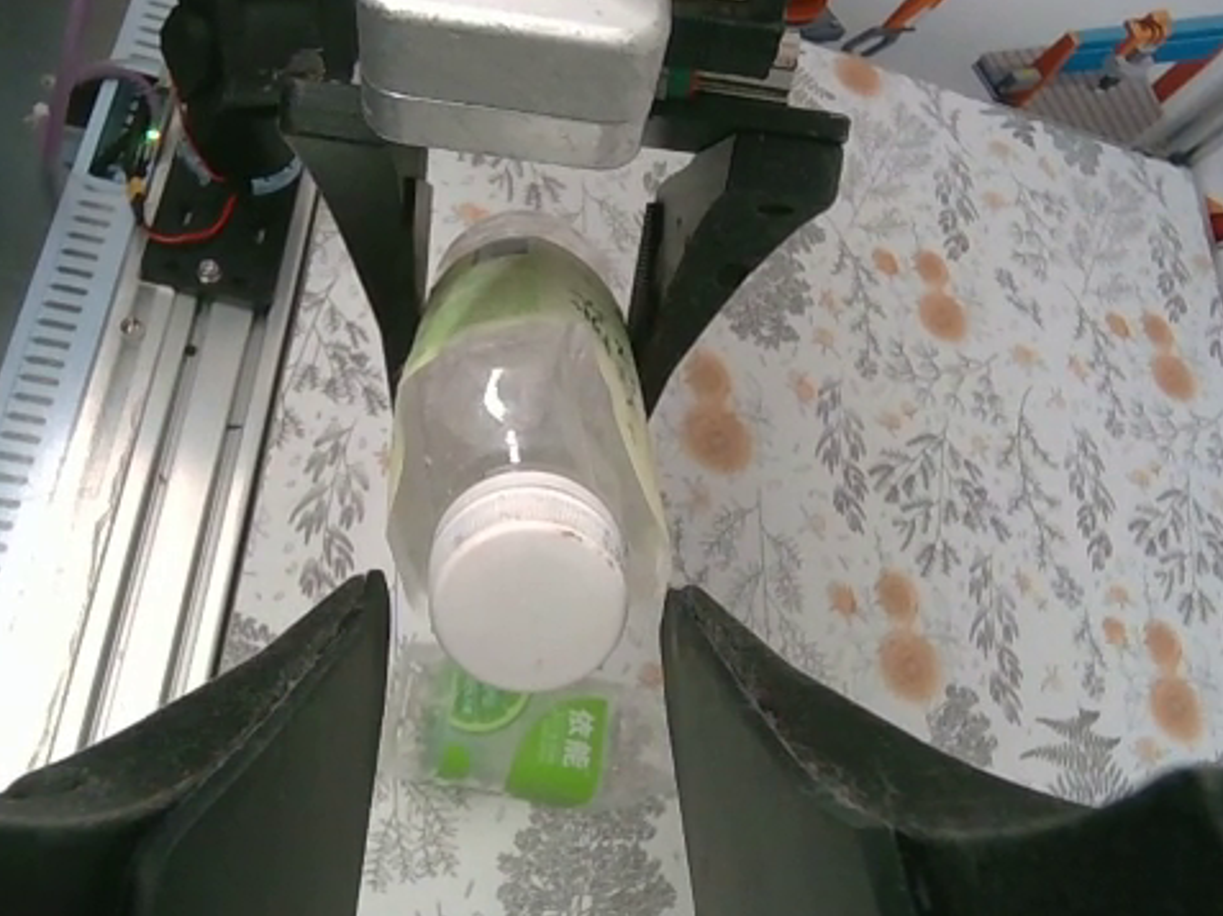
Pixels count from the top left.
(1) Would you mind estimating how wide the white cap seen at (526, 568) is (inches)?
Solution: 1.1 in
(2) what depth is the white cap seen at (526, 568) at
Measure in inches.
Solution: 5.5 in
